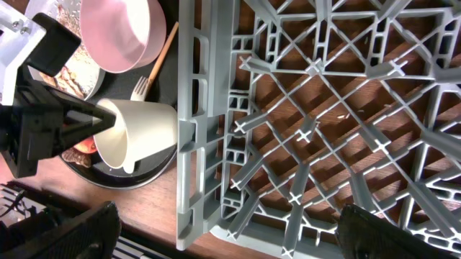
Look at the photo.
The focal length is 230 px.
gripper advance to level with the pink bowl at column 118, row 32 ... 294 millimetres
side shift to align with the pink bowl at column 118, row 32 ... 163 millimetres left
